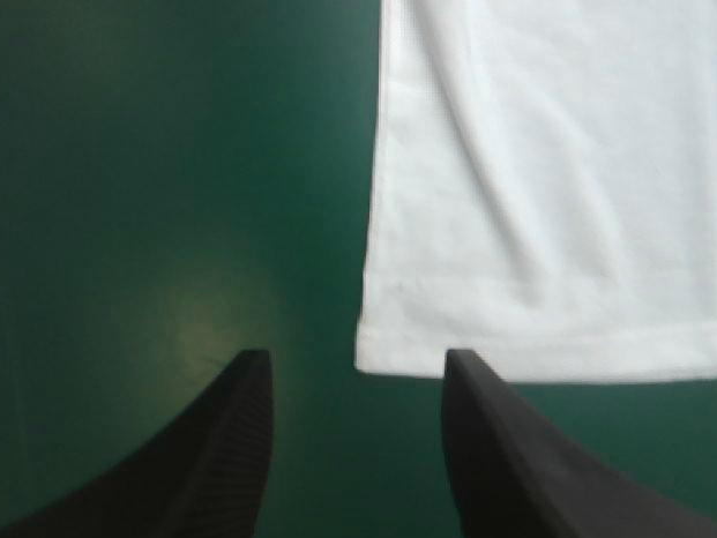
Please report the distance between the lens and the spot at x=251, y=301. -> approx. 28.3 cm
Does the spot at x=209, y=344 fall at a range of less than 10 cm from the camera? Write 1 for yes and 0 for no. -> 0
How far from the camera would you say the spot at x=36, y=458 is? -> approx. 30.2 cm
Find the distance between the spot at x=36, y=458 and the spot at x=251, y=301. -> approx. 14.1 cm
Quick one: depth of the spot at x=296, y=15? -> approx. 26.8 cm
Please tell me the depth of the spot at x=604, y=306 as seen from the camera. -> approx. 26.4 cm
